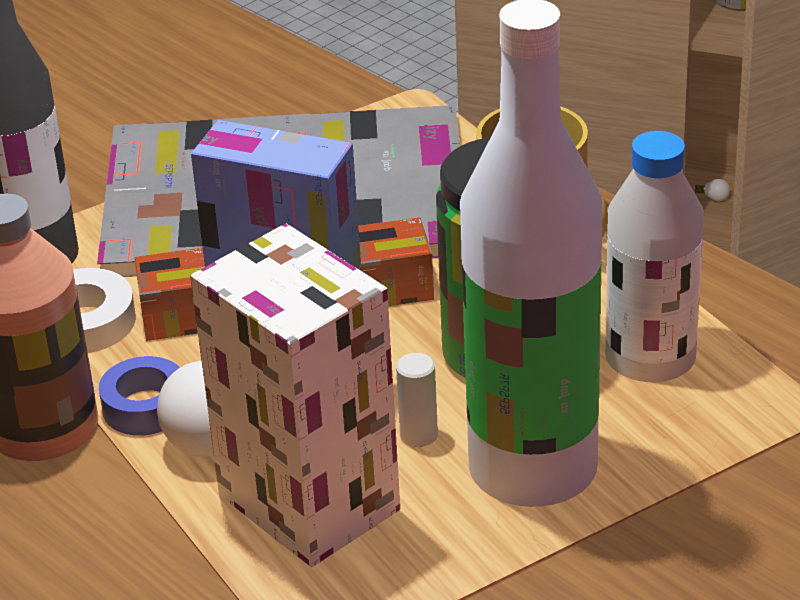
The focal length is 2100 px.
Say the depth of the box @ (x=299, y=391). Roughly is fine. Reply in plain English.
It's roughly 1096 millimeters from the lens.
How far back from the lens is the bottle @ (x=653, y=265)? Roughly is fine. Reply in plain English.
Looks like 1233 millimeters.
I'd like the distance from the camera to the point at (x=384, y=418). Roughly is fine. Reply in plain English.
Close to 1157 millimeters.
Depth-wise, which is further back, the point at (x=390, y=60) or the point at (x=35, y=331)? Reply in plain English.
The more distant is the point at (x=390, y=60).
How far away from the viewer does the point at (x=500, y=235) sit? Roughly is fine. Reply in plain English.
The camera is 1094 millimeters from the point at (x=500, y=235).
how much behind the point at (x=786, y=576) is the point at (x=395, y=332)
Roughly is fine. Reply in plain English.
It's 183 millimeters farther away.
